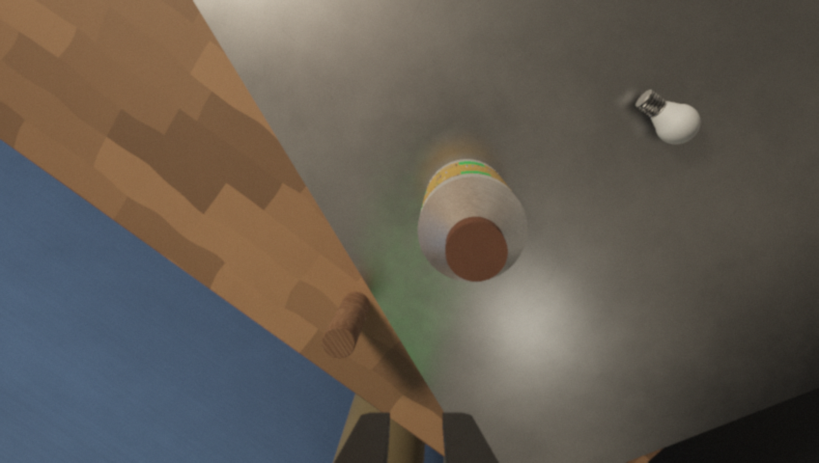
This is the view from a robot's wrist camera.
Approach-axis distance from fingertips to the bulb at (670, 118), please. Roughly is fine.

23 centimeters

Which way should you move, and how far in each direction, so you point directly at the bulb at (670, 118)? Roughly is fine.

right by 17 centimeters / up by 6 centimeters

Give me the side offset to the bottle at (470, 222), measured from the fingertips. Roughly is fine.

right by 3 centimeters

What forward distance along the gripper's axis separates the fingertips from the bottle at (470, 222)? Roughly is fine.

13 centimeters

